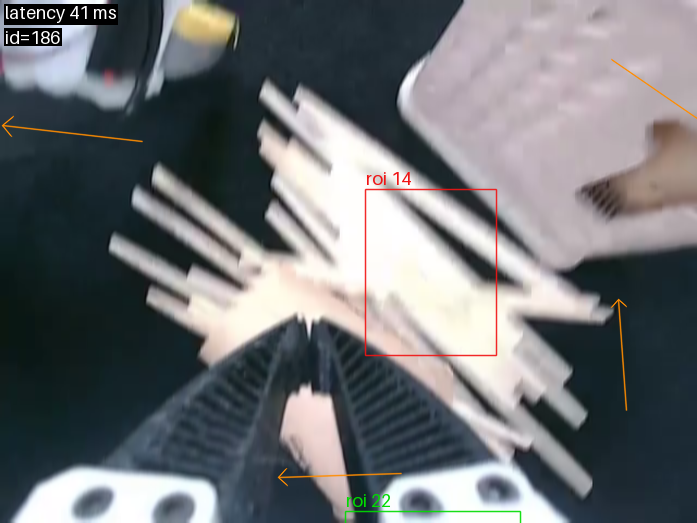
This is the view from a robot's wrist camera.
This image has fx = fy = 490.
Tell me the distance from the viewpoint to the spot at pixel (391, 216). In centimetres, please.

roughly 26.0 centimetres

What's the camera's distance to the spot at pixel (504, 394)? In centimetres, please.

roughly 26.3 centimetres

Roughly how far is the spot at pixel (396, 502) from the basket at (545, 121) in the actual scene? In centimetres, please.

roughly 18.0 centimetres

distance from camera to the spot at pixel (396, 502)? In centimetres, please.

roughly 7.3 centimetres

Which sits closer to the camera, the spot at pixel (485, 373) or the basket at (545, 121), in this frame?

the basket at (545, 121)

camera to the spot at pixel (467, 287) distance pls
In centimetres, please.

roughly 26.4 centimetres

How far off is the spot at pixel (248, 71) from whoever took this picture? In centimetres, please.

roughly 25.3 centimetres

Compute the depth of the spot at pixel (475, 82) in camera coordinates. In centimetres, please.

roughly 22.1 centimetres

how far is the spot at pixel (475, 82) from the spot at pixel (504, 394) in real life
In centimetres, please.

roughly 15.9 centimetres

